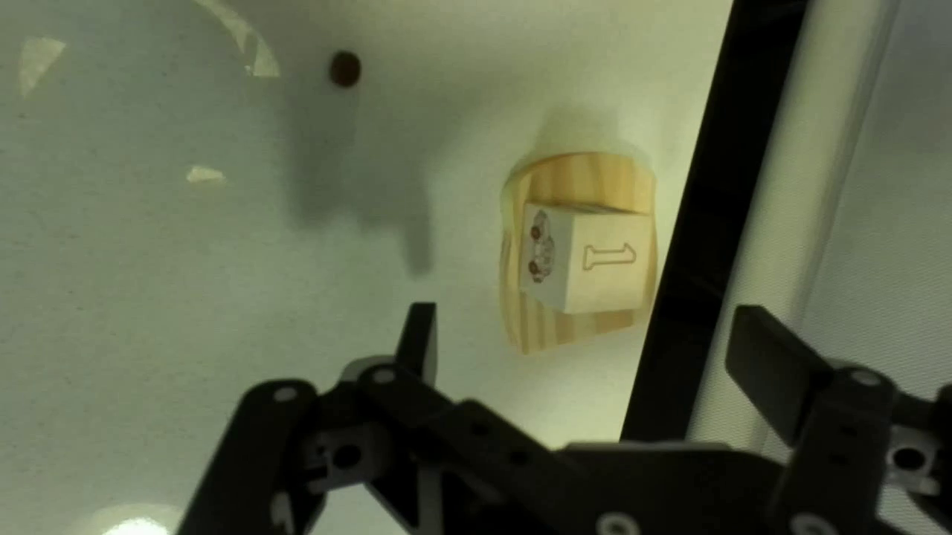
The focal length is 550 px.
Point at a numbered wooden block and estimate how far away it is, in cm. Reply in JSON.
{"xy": [590, 255], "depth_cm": 16.5}
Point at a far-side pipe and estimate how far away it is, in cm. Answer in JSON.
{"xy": [789, 216], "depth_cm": 26.4}
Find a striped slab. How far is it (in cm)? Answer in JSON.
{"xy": [590, 179], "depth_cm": 19.6}
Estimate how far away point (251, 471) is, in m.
0.087
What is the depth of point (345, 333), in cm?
18.0
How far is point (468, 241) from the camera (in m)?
0.190
